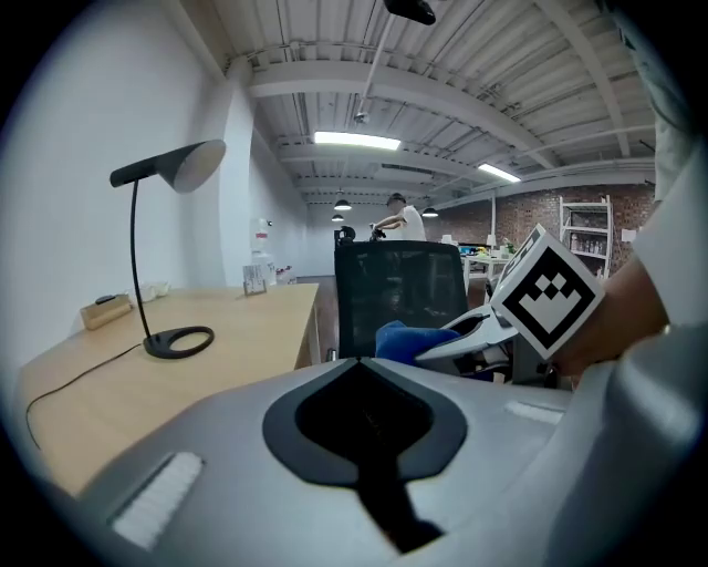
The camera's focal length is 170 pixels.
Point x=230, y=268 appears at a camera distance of 47.1 in.
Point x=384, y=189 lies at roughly 179.8 in from the camera.
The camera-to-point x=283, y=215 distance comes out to 135.7 in.
